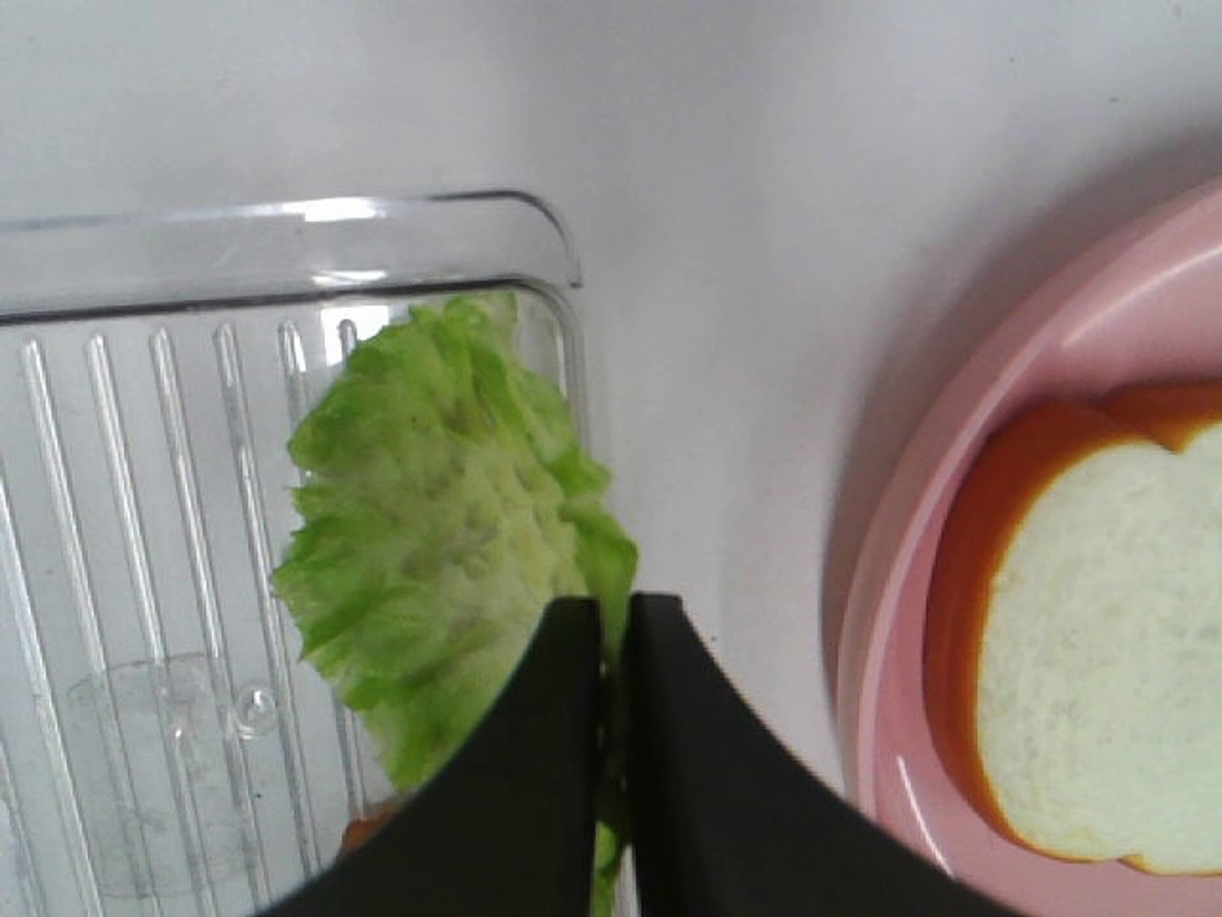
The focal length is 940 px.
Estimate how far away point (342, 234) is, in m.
0.170
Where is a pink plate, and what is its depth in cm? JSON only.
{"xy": [1131, 314], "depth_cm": 18.6}
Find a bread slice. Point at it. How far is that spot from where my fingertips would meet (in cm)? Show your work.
Where the fingertips would meet: at (606, 664), depth ≈ 12.1 cm
Bread slice: at (1075, 616), depth ≈ 18.0 cm
Ahead = object depth - fingertip depth = 18.0 - 12.1 = 5.9 cm
Right of the fingertips ≈ 8.9 cm
Down from the fingertips ≈ 0.6 cm
Straight-line distance = √(ahead² + right² + down²) = √(5.9² + 8.9² + 0.6²) = 10.7 cm
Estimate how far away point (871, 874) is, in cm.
6.3
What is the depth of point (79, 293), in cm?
16.7
